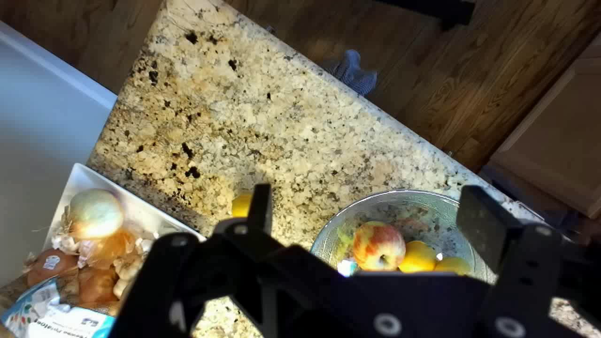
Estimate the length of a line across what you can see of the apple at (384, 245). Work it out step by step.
Real size ~ 7.9 cm
Opposite edges: (353, 245), (404, 245)
Apparent size = 404 - 353 = 51 px
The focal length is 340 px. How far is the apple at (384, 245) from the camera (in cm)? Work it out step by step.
Depth = focal length * real size / apparent size = 340 * 7.9 / 51 = 52.7 cm
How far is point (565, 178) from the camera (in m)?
1.01
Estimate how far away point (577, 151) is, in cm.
103.7
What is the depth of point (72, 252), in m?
0.64
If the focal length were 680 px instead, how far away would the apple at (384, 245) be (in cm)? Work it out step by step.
Depth = focal length * real size / apparent size = 680 * 7.9 / 51 = 105.3 cm
